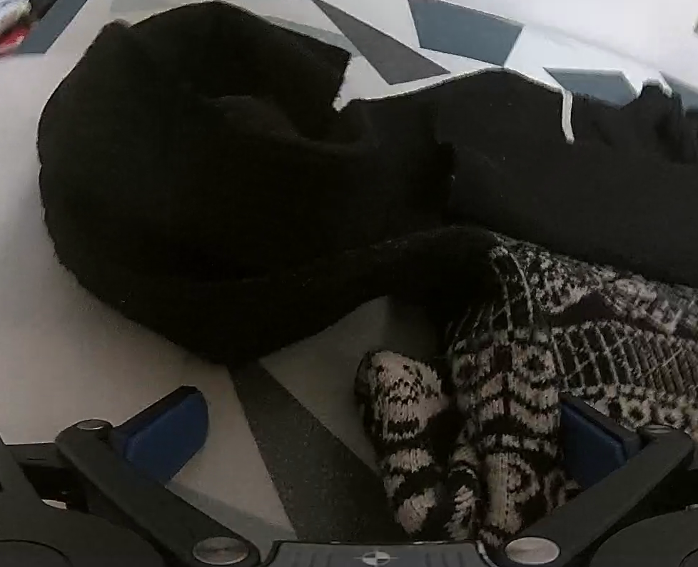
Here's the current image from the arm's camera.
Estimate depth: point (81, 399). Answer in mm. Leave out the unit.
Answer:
149
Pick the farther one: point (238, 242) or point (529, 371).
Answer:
point (238, 242)
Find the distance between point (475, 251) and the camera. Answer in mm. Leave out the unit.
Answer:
163
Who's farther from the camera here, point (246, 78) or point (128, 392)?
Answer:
point (246, 78)
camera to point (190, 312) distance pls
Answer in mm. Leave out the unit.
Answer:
157
